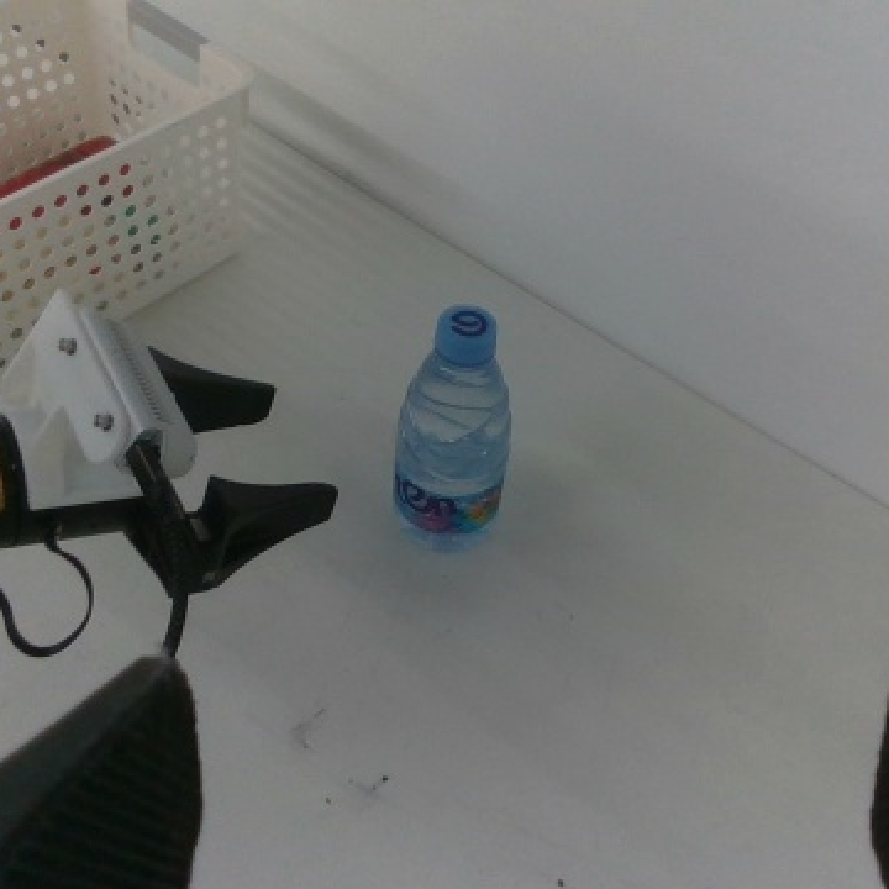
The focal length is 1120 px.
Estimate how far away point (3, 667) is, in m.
0.600
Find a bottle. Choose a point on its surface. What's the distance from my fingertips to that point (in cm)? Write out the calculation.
Where the fingertips would meet: at (540, 741), depth ≈ 11.9 cm
Bottle: at (455, 423), depth ≈ 58.4 cm
Ahead = object depth − fingertip depth = 58.4 − 11.9 = 46.5 cm
Right of the fingertips ≈ -1.9 cm
Down from the fingertips ≈ -4.2 cm
Distance = √(ahead² + right² + down²) = √(46.5² + (-1.9)² + (-4.2)²) = 46.7 cm
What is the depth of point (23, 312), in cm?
68.4
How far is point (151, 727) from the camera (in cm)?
10.4
